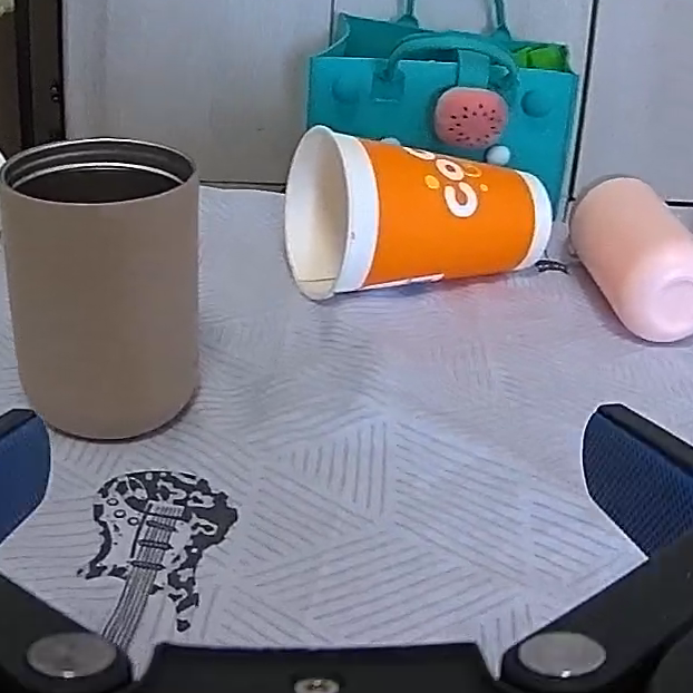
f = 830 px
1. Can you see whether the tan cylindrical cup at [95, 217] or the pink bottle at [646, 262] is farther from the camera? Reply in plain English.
Between the pink bottle at [646, 262] and the tan cylindrical cup at [95, 217], the one that lies farther from the camera is the pink bottle.
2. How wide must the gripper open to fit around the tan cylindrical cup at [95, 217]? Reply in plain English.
A gripper closing on the tan cylindrical cup at [95, 217] needs an opening of about 0.069 meters.
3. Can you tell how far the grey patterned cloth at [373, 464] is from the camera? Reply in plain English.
From the viewpoint of this photo, the grey patterned cloth at [373, 464] is 0.307 meters away.
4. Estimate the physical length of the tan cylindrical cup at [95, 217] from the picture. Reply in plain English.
The maximum extent of the tan cylindrical cup at [95, 217] is roughly 0.116 meters.
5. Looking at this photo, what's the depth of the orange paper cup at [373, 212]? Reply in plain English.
The z-distance from the camera to the orange paper cup at [373, 212] is 0.399 meters.
